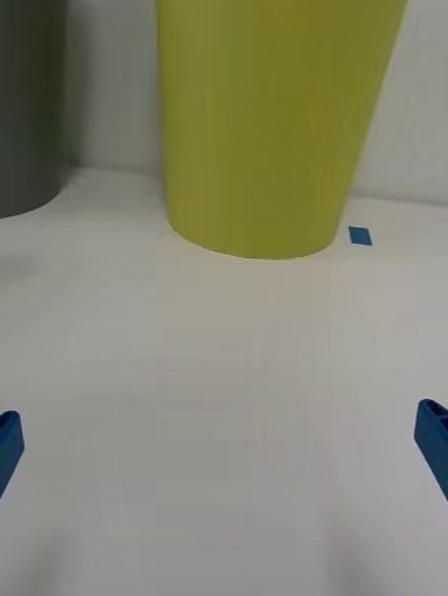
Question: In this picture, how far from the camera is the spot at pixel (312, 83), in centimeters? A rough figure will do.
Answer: 35

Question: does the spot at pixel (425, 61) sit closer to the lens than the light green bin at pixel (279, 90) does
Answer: Nope

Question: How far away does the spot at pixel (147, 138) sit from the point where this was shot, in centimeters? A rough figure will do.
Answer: 56

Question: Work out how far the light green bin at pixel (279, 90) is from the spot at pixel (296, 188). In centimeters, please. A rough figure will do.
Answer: 8

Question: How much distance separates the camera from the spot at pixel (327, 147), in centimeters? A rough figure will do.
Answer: 38

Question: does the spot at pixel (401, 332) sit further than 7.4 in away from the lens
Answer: Yep

